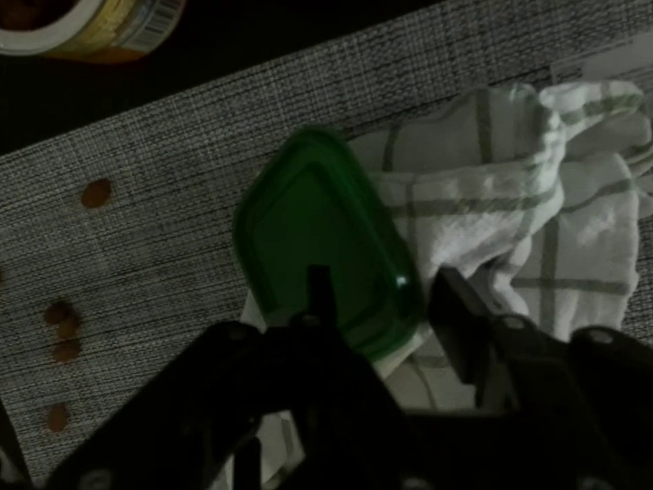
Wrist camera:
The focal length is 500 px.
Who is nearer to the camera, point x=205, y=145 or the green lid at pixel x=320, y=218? The green lid at pixel x=320, y=218
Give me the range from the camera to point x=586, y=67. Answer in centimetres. About 20 cm
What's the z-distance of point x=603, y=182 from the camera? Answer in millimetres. About 177 mm
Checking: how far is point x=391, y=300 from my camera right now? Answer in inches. About 6 in
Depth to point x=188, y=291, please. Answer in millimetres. About 250 mm
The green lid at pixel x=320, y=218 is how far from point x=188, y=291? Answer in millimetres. About 103 mm
